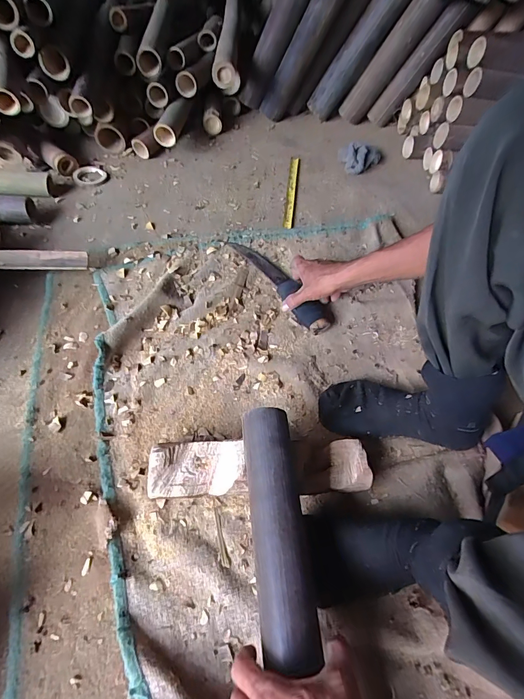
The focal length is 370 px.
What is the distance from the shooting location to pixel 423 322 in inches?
16.75

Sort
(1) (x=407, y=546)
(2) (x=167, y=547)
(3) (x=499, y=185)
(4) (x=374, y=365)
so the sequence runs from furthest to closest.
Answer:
(4) (x=374, y=365), (2) (x=167, y=547), (1) (x=407, y=546), (3) (x=499, y=185)

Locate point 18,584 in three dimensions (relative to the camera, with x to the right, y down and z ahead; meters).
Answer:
(-0.300, 0.289, 0.450)

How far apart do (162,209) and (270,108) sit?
1.577ft

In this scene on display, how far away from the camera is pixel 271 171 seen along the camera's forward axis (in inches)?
37.62

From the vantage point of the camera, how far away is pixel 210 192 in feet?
2.93

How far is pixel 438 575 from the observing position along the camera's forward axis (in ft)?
1.10

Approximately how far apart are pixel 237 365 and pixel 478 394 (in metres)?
0.36

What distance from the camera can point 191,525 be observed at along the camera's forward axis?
49.8cm

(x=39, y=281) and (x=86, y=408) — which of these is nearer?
(x=86, y=408)

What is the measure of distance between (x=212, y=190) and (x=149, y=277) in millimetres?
317

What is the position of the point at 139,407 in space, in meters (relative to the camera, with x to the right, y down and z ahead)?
(-0.194, 0.092, 0.578)

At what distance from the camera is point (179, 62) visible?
0.90 m

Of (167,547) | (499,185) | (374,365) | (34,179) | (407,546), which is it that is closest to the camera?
(499,185)

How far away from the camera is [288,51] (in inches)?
37.32

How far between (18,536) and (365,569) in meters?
0.44

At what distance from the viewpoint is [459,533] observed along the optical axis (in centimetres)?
33.6

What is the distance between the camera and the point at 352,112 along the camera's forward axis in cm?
106.7

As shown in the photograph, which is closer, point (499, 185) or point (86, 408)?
point (499, 185)

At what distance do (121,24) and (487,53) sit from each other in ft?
2.91

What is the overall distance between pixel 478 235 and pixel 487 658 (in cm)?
28.9

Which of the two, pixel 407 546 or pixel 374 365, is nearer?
pixel 407 546

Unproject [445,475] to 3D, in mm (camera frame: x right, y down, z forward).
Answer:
(281, 194, 562)
